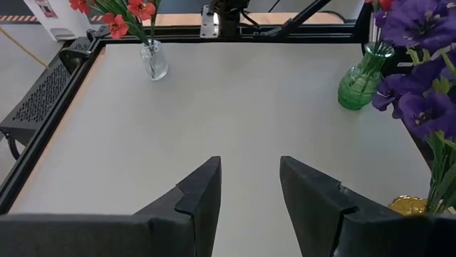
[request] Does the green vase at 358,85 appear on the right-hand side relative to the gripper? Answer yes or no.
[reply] Yes
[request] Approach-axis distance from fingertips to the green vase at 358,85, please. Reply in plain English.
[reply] In the gripper's forward direction, the gap from the tips to the green vase at 358,85 measures 35.2 centimetres.
